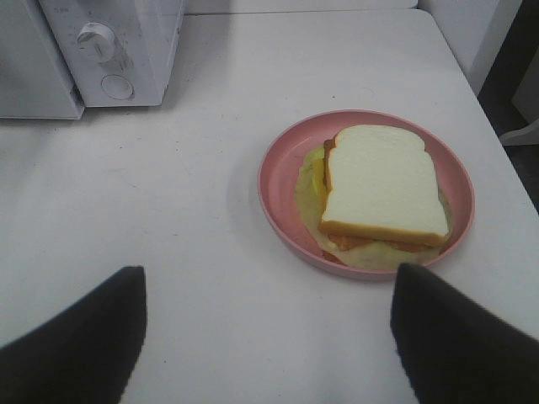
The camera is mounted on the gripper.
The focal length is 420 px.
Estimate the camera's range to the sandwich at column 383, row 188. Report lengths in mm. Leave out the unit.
383
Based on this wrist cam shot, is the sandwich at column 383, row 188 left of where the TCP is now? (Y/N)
N
